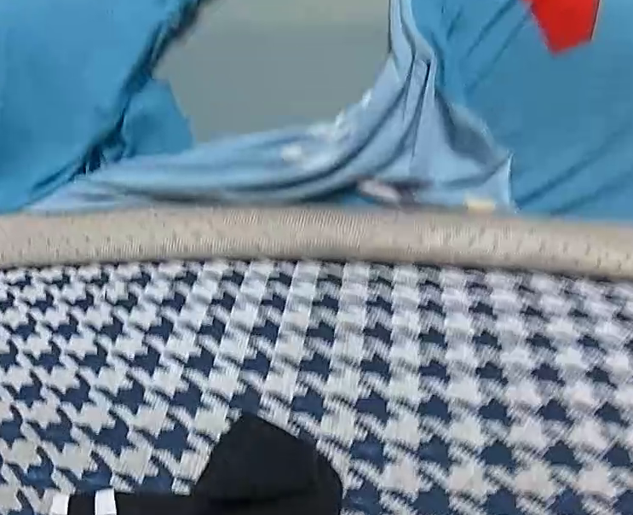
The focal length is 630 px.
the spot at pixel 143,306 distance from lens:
12 inches
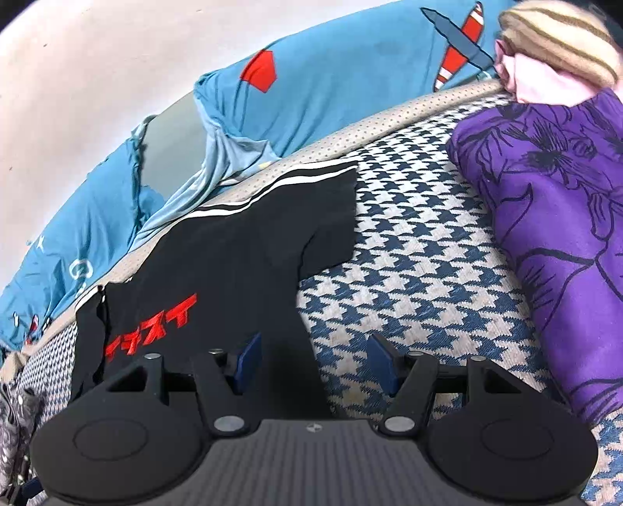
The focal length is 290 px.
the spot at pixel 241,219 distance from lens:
12 inches
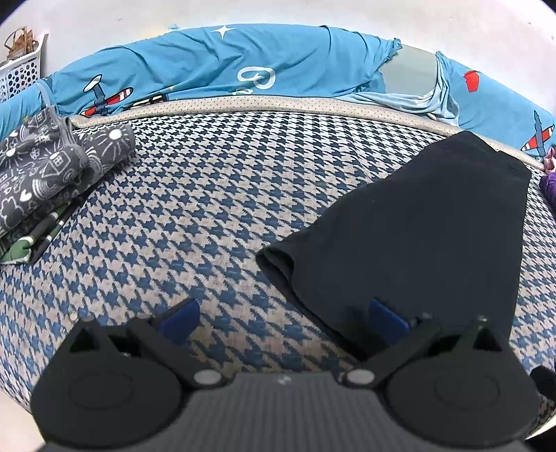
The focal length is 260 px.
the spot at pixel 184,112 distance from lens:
17 inches
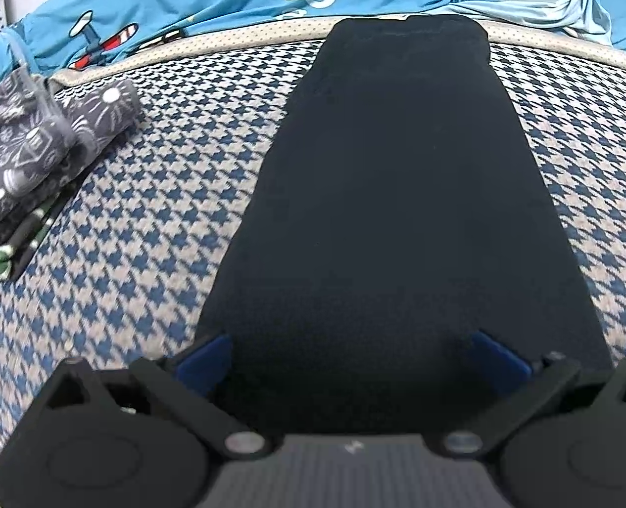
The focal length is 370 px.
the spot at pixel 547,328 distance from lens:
6 inches
